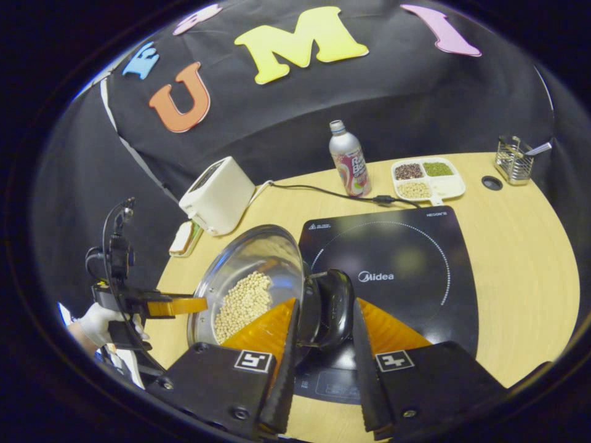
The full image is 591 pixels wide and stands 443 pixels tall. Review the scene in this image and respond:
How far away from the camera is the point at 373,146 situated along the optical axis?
57.1 cm

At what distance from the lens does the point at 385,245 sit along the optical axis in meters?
0.27

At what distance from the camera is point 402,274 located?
0.22 metres

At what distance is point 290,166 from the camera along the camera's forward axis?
72.6 cm

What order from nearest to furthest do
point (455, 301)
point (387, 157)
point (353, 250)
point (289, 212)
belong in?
point (455, 301), point (353, 250), point (289, 212), point (387, 157)

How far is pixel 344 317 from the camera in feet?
0.37

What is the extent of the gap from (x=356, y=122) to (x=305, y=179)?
0.27 metres

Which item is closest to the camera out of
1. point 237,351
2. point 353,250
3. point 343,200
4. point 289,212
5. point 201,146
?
point 237,351

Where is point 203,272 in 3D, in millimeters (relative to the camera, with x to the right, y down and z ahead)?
(-271, 161, 511)

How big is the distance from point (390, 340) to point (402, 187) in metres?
0.39

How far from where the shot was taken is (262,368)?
5.6 centimetres

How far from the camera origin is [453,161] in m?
0.36

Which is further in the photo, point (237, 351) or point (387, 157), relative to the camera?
point (387, 157)

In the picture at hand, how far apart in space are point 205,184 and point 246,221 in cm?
17.5

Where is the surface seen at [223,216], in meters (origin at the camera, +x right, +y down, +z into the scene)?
(-0.205, -0.015, 0.537)

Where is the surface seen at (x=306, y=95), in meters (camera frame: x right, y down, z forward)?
(0.017, -0.438, 0.492)

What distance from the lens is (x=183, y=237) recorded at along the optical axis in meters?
0.63

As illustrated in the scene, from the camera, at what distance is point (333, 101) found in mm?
485

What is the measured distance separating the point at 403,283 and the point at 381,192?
268 millimetres

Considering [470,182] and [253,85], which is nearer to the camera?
[470,182]

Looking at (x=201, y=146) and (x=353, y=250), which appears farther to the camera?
(x=201, y=146)

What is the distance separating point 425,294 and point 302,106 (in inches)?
24.81

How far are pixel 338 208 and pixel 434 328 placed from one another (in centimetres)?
34.8
